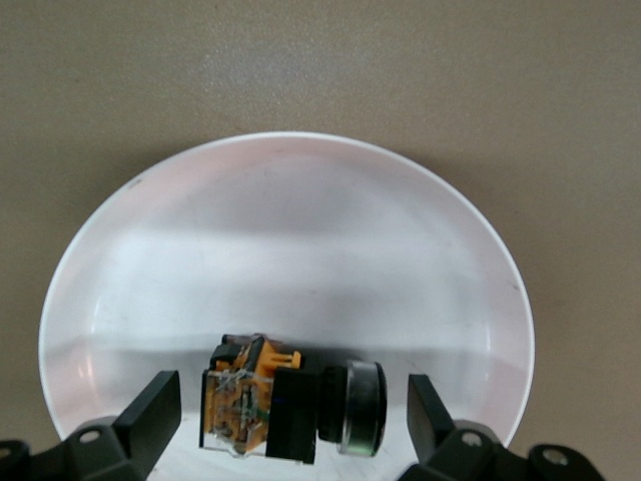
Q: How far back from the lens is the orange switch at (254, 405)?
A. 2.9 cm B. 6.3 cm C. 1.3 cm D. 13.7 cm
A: D
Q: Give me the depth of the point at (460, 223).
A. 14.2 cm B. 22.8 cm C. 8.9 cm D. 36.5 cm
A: A
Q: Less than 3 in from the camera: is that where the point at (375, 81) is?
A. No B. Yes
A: A
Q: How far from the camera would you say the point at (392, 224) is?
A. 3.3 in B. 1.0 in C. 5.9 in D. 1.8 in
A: C
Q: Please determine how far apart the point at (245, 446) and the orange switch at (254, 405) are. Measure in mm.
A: 16 mm
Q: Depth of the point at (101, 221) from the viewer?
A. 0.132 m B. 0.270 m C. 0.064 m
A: A
